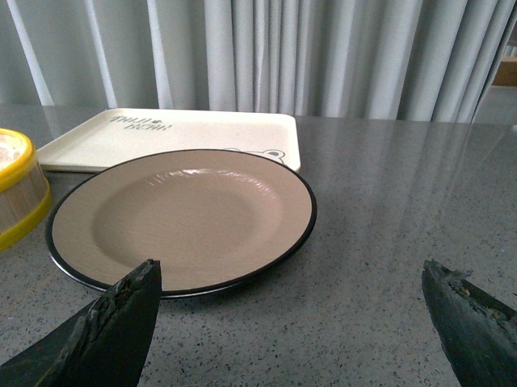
Question: Distance the end effector must still advance to draw level with the plate at pixel [220, 215]?
Answer: ~19.0 cm.

Question: The plate at pixel [220, 215] left of the gripper?
Answer: Yes.

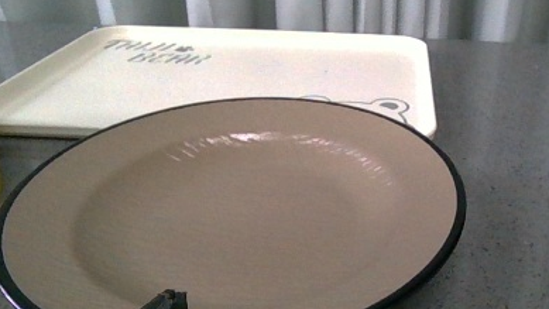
Question: Distance the end effector must still advance to draw level with the plate at pixel [297, 213]?
Answer: ~19.1 cm.

Question: The plate at pixel [297, 213] left of the gripper?
Answer: Yes.

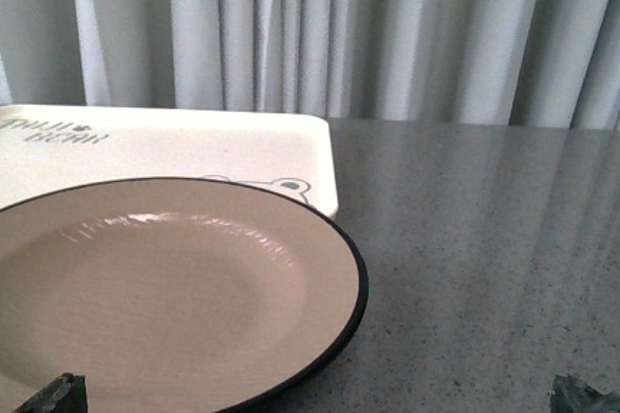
Question: Distance the end effector must still advance to draw level with the plate at pixel [197, 296]?
Answer: ~18.9 cm.

Question: The plate at pixel [197, 296] left of the gripper?
Answer: Yes.

